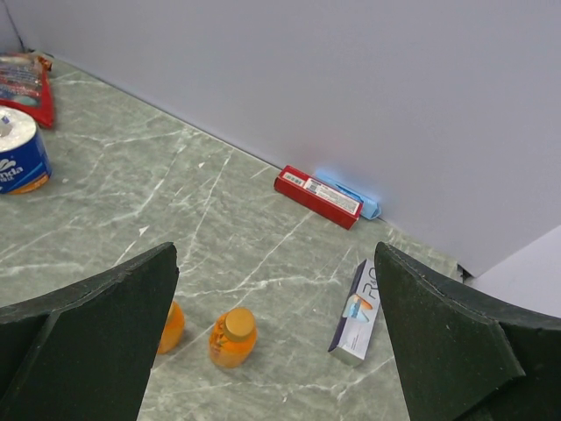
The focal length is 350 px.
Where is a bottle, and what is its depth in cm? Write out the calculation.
Pixel: (232, 339)
Edge pixels: (214, 329), (253, 346)
Size in the image = sqrt((253 - 214)^2 + (346 - 329)^2) = 43 px
Physical size: about 5.9 cm
Distance from the camera = focal length * physical size / size in the image = 350 * 5.9 / 43 = 48.0 cm
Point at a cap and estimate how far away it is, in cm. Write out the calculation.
Pixel: (240, 320)
Edge pixels: (239, 308), (239, 341)
Size in the image = 341 - 308 = 33 px
Physical size: about 4.1 cm
Distance from the camera = focal length * physical size / size in the image = 350 * 4.1 / 33 = 43.5 cm
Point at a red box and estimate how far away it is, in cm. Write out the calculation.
Pixel: (312, 193)
Edge pixels: (278, 176), (358, 218)
Size in the image = sqrt((358 - 278)^2 + (218 - 176)^2) = 90 px
Physical size: about 18.7 cm
Distance from the camera = focal length * physical size / size in the image = 350 * 18.7 / 90 = 72.7 cm
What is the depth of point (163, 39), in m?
0.68
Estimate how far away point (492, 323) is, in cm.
6.5
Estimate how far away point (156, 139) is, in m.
0.75
